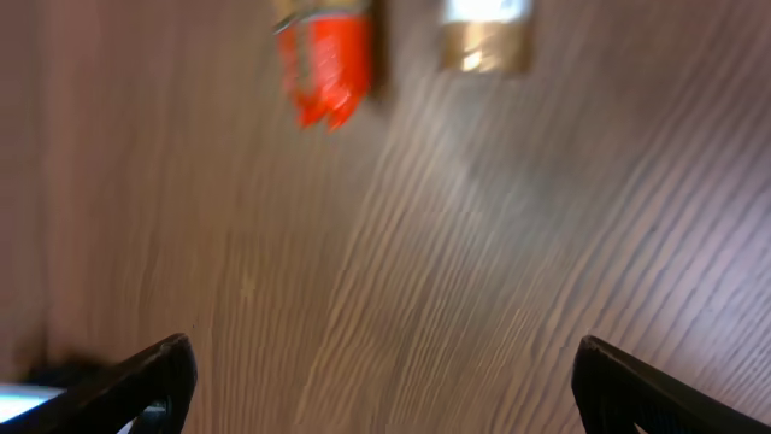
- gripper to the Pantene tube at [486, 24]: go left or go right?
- right
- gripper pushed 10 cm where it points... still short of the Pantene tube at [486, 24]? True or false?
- true
